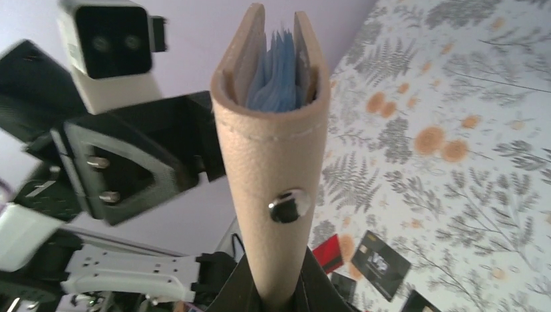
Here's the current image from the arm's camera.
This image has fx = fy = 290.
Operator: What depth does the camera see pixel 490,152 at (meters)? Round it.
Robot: 0.30 m
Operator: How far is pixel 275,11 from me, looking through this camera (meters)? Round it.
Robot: 0.62 m
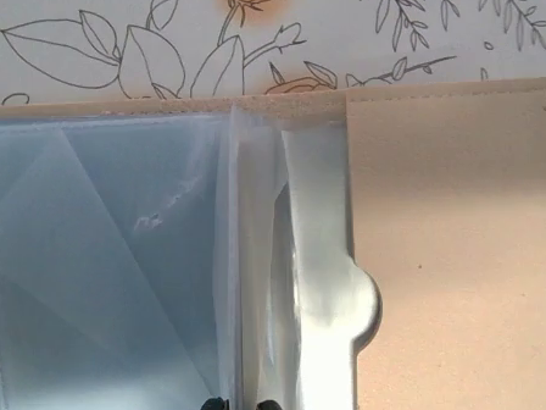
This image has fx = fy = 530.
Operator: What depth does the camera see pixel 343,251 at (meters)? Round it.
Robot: 0.14 m
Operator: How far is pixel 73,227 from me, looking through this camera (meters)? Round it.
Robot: 0.12 m
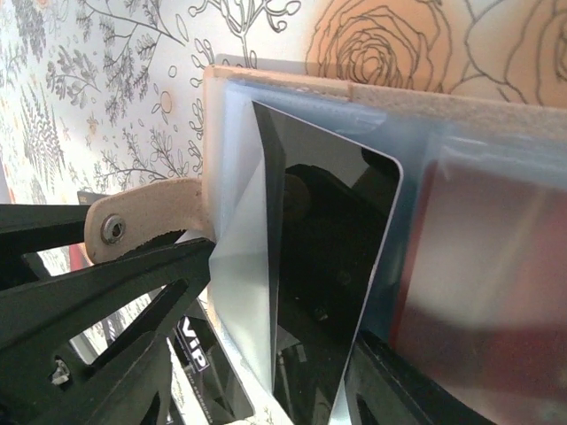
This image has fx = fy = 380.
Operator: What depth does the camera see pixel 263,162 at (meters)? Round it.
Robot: 0.10 m
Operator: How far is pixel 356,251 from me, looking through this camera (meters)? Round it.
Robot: 0.09 m
